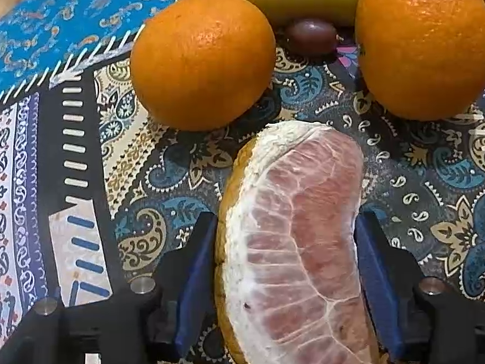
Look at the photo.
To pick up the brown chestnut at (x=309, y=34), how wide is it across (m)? The span of the brown chestnut at (x=309, y=34) from edge to edge is 0.025 meters.
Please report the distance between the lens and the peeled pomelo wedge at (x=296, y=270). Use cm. Measured from the camera, the peeled pomelo wedge at (x=296, y=270) is 9.7 centimeters away.
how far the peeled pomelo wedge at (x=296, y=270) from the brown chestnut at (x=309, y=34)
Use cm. The distance from the peeled pomelo wedge at (x=296, y=270) to the brown chestnut at (x=309, y=34) is 10.9 centimeters.
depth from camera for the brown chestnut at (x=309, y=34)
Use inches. Measured from the camera, the brown chestnut at (x=309, y=34) is 6.3 inches away.
